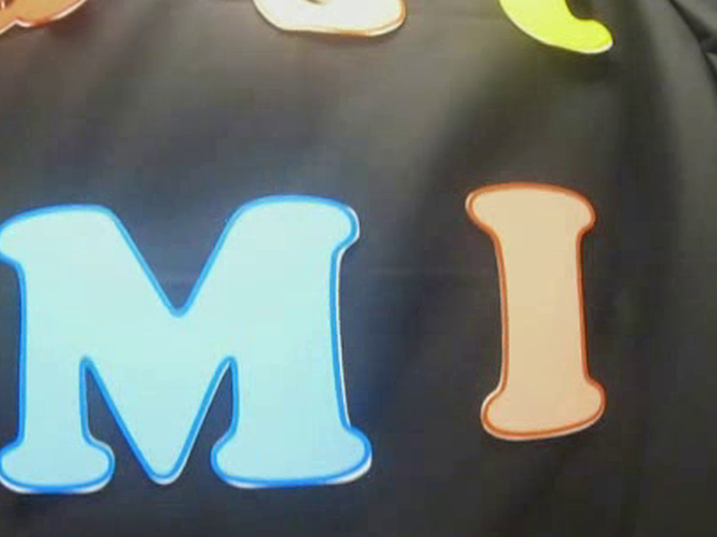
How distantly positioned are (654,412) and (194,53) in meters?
0.696

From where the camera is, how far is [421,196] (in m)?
0.572

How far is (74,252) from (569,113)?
597 mm

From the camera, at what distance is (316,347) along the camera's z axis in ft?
1.644

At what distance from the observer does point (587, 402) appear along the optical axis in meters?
0.563

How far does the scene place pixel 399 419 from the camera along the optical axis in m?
0.508

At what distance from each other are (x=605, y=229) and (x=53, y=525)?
0.694m

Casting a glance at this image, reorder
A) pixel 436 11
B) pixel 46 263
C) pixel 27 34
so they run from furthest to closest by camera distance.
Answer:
pixel 436 11, pixel 27 34, pixel 46 263

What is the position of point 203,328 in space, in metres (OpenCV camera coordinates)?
(-0.138, 0.059, 0.482)

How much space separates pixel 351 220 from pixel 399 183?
0.236ft

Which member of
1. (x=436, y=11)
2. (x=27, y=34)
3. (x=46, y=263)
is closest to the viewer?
(x=46, y=263)

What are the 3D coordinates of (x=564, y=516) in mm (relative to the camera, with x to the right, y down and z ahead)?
(239, 291, 528)

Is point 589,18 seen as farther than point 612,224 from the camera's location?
Yes

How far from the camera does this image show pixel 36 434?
0.423 m

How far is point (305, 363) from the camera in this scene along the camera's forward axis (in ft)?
1.623

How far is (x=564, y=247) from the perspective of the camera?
0.599 metres

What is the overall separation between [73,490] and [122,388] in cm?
12.1

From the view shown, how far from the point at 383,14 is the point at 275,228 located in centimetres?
36.3

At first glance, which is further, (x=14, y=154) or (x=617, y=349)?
(x=617, y=349)

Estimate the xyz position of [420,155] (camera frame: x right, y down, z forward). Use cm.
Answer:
(6.8, -13.8, 58.6)

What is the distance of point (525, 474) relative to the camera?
1.732ft

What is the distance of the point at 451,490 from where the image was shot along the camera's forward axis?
50.5cm

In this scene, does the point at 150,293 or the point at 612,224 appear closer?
the point at 150,293
